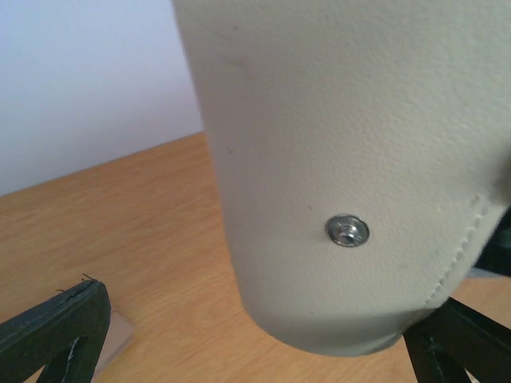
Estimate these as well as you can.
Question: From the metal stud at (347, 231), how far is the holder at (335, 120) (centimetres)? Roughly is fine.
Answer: 3

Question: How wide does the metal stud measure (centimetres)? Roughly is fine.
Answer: 1

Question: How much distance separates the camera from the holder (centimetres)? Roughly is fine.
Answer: 7

